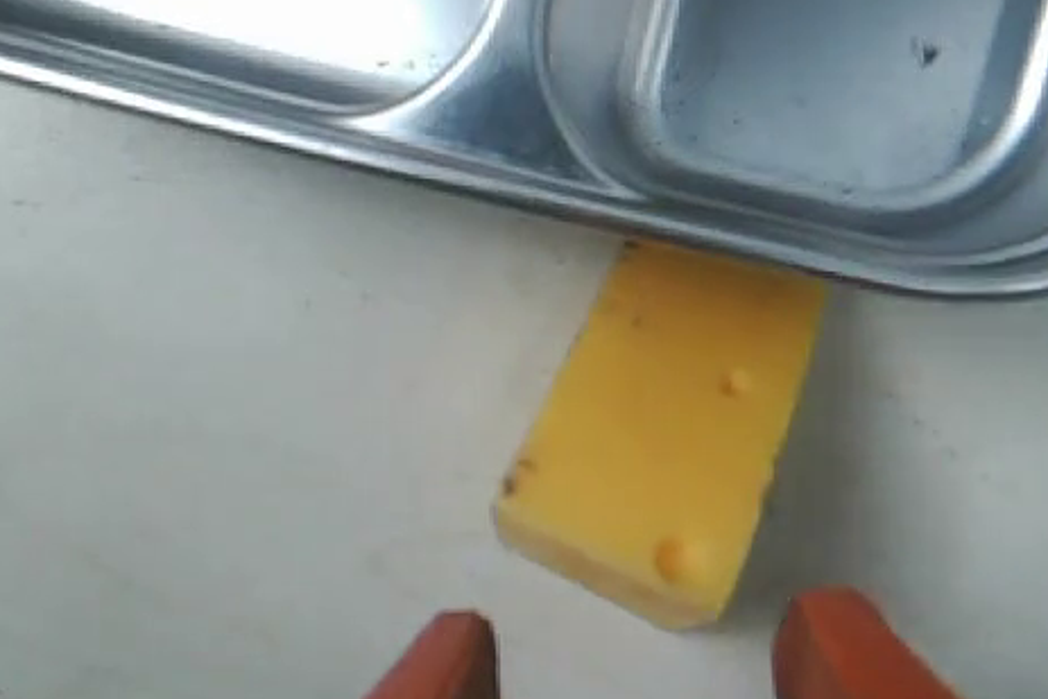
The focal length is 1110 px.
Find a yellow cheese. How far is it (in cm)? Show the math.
Location: (639, 478)
Endpoints: (566, 366), (773, 469)
Span in the image = √((773 - 566)² + (469 - 366)²) = 231 px
Real span ≈ 3.3 cm
Distance = focal length · real span / span in the image = 1110 · 3.3 / 231 = 15.9 cm
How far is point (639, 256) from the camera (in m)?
0.172
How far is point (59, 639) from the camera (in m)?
0.199
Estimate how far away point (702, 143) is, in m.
0.185
